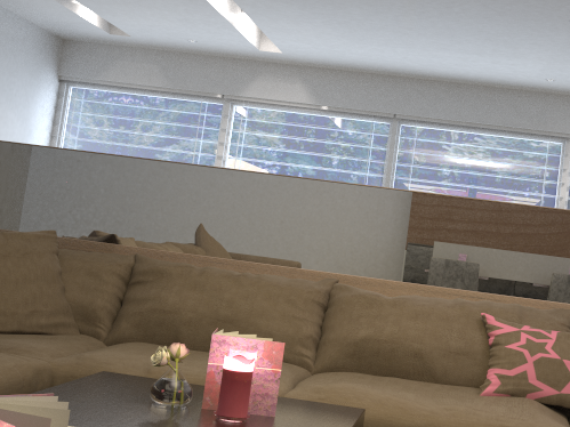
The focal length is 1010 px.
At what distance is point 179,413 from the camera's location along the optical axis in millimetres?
2129

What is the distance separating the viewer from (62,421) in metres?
1.23

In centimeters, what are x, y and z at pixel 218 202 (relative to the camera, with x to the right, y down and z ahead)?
(-23, -4, 366)

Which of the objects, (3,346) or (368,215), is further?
(368,215)

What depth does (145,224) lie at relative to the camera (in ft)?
12.2

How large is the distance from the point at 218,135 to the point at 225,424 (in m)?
8.53

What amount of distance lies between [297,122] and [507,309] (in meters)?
7.31

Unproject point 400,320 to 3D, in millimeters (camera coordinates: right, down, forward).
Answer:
(365, 336, 3191)

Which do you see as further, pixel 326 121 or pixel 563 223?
pixel 326 121

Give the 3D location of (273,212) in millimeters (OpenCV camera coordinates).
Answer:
(-39, -3, 3625)

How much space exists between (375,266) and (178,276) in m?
0.68

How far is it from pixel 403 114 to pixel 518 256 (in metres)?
6.69

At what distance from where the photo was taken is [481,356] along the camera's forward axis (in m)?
3.12

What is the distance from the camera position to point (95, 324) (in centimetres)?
336

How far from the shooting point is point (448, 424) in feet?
8.71

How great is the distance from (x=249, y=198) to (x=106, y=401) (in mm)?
1551

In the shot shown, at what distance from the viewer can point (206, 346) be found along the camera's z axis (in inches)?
129

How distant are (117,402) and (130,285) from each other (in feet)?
4.25

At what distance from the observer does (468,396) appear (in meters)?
2.97

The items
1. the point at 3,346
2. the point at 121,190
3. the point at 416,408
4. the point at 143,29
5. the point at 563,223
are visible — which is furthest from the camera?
the point at 143,29

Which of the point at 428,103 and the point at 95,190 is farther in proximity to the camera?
the point at 428,103

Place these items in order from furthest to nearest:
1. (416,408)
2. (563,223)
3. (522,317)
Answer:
(563,223) → (522,317) → (416,408)

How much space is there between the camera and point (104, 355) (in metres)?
2.93
